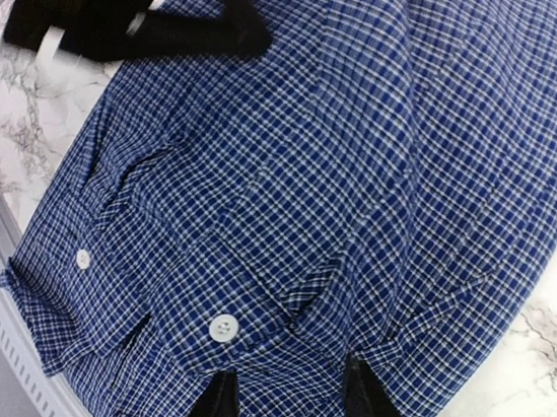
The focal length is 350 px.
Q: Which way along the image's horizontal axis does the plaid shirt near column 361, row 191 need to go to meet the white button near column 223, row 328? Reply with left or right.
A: left
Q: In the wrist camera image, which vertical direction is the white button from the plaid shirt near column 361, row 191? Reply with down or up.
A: down
